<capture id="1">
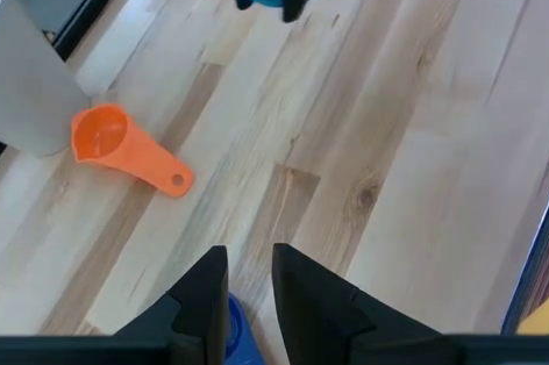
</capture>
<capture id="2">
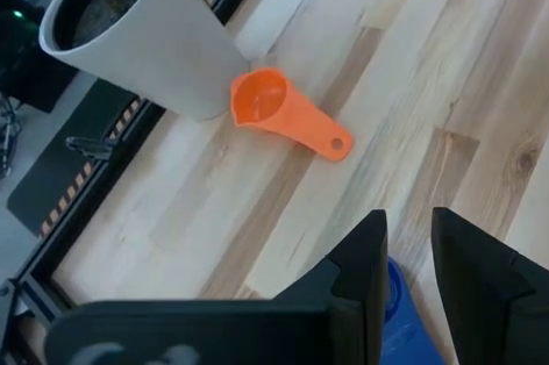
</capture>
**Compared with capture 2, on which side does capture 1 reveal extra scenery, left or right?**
right

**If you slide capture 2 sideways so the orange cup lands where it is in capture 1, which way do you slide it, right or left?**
left

